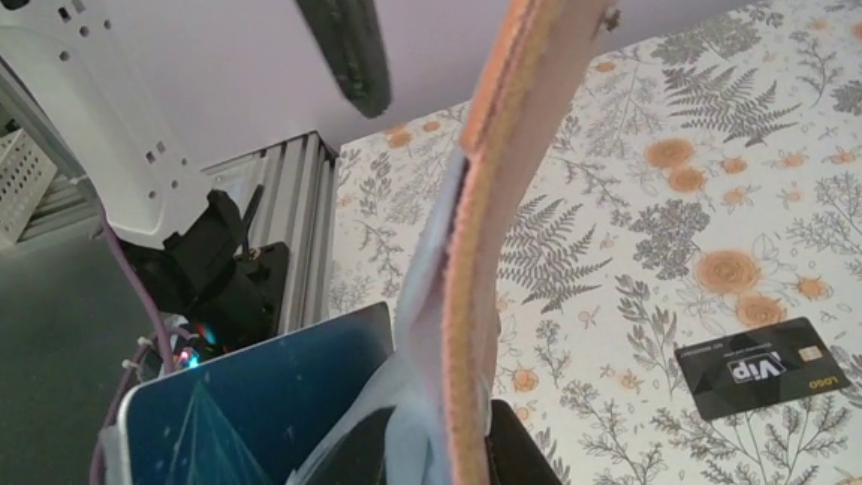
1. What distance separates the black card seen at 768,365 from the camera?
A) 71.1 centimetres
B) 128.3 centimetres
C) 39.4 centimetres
C) 39.4 centimetres
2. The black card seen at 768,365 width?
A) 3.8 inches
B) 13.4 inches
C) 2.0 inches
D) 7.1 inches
C) 2.0 inches
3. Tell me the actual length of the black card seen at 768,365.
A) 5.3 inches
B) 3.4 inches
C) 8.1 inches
B) 3.4 inches
